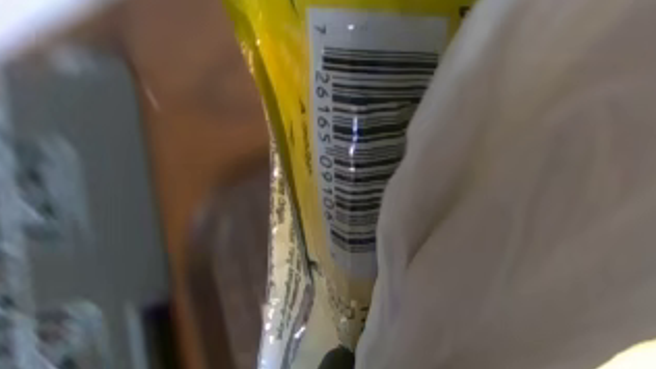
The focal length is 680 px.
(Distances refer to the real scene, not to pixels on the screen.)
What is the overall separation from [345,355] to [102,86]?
38.9 cm

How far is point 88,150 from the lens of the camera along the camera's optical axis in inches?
16.35

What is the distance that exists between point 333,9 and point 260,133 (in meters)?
0.32

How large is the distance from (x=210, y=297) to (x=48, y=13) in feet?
0.78

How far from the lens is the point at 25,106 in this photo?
389mm

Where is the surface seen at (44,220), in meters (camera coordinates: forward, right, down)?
(0.381, -0.156, 0.020)

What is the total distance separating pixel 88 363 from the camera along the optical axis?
0.38 metres

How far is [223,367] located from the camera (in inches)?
16.01

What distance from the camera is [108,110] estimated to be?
43.8cm

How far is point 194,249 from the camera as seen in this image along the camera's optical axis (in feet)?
1.38

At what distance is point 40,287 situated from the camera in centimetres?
36.5

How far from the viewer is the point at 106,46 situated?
0.48 metres

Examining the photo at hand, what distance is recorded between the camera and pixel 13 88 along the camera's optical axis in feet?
1.26

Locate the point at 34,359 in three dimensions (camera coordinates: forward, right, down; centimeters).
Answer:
(35.0, -14.8, 8.8)

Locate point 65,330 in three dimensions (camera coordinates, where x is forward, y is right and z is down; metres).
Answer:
(0.372, -0.141, 0.078)
